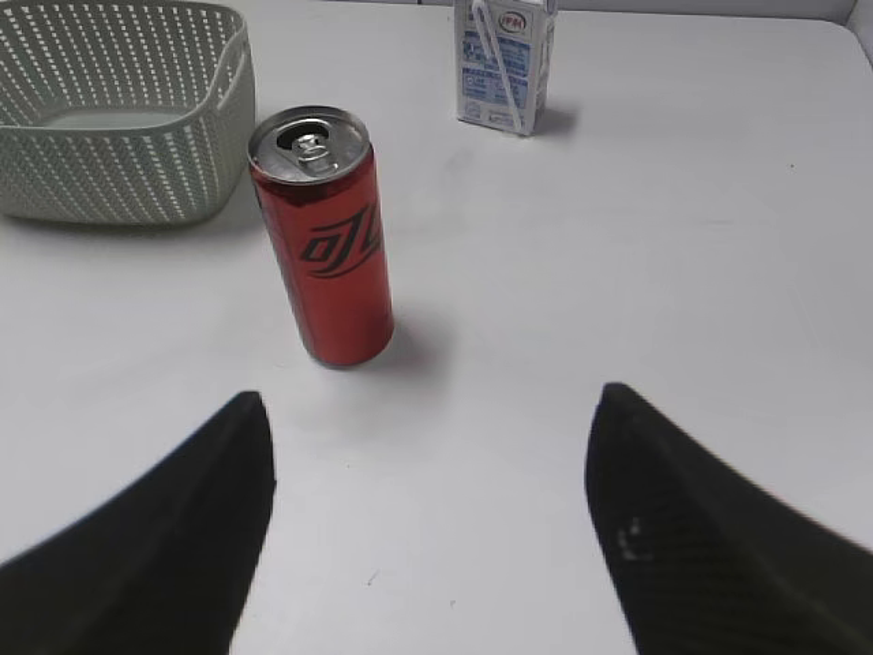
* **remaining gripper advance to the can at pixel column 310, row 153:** 19 cm
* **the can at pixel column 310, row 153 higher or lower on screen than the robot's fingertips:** higher
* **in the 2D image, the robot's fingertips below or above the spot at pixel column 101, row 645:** above
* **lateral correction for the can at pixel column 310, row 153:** left
